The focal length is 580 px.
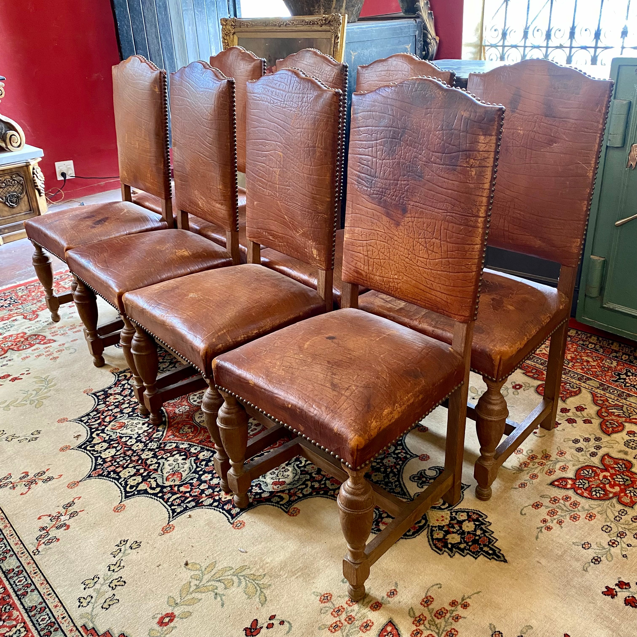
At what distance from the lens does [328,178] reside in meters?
1.50

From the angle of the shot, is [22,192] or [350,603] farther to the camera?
[22,192]

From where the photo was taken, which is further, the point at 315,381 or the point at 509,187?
the point at 509,187

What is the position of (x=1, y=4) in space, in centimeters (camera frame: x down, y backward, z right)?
(-203, -375, -205)

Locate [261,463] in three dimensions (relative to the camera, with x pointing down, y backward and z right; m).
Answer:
(0.39, -1.57, -0.15)

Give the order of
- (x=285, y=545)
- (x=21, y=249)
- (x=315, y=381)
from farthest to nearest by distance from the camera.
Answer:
1. (x=21, y=249)
2. (x=285, y=545)
3. (x=315, y=381)

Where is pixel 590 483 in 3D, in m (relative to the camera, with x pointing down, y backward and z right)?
(0.46, -1.60, 0.75)

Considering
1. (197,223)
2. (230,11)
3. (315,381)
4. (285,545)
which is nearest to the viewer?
(315,381)

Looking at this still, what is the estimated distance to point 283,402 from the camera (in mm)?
1241

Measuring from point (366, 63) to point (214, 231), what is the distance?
1.19 metres

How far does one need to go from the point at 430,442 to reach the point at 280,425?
0.49m

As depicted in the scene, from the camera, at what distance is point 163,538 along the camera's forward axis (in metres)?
1.49

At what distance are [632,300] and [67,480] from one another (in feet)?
6.59

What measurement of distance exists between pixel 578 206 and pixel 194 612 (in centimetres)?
136

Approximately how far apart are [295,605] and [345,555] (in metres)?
0.16

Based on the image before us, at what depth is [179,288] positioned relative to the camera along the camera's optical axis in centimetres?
171

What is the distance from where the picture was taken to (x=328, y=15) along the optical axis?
250 cm

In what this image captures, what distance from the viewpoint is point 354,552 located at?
1.25m

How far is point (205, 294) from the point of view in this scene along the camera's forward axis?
1.65 metres

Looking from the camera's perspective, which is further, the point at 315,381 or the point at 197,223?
the point at 197,223

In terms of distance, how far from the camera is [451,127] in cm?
121

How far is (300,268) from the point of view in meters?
1.86

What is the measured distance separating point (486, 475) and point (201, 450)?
2.81ft
